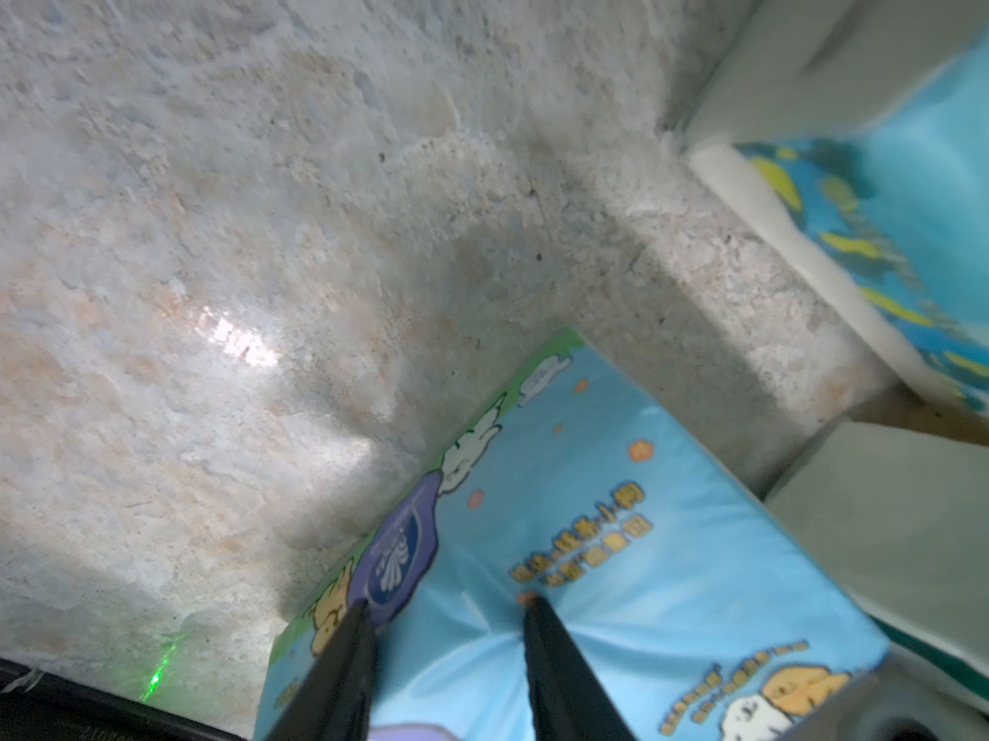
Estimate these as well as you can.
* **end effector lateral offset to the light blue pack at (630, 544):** Right: 3.7 centimeters
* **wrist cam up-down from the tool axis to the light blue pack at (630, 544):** Up: 2.2 centimeters
